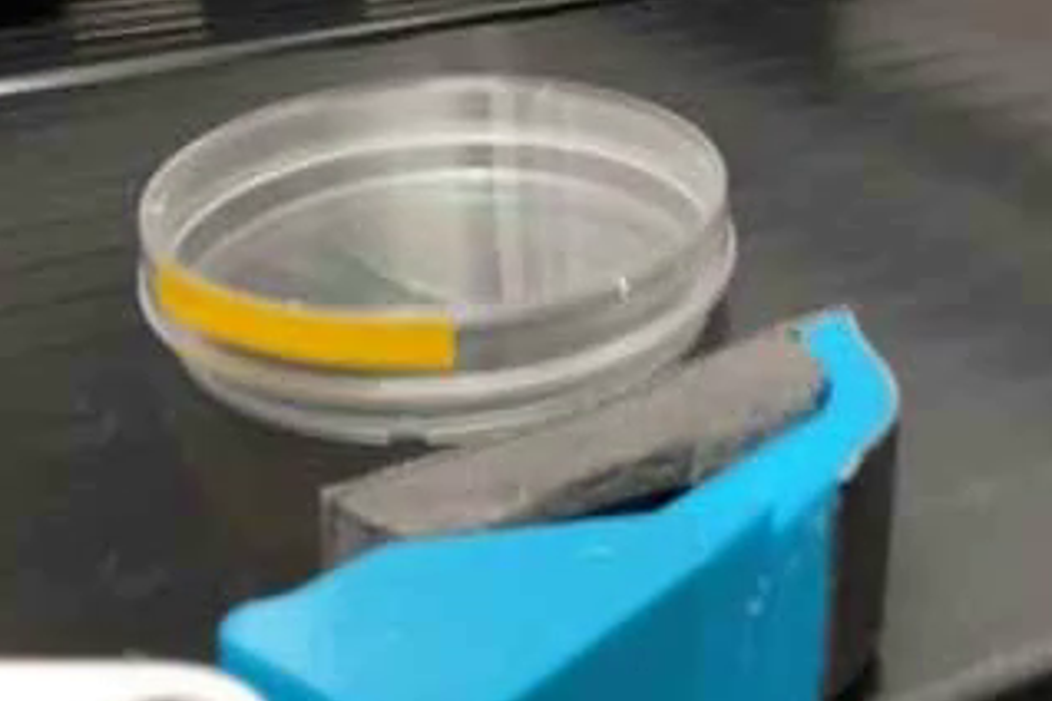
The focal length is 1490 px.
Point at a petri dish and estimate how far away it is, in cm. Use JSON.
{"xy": [435, 256], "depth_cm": 25.0}
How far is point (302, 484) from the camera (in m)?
0.200
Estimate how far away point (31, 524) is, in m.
0.192
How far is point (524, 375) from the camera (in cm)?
20.1
